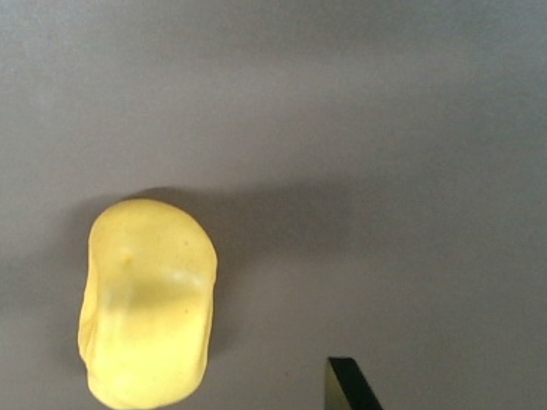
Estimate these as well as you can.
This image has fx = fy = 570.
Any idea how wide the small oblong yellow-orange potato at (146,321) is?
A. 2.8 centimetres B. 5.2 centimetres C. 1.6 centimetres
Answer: B.
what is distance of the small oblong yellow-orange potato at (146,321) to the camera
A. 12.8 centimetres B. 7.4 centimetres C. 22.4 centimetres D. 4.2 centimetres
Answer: C.
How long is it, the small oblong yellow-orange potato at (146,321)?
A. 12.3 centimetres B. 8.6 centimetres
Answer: B.
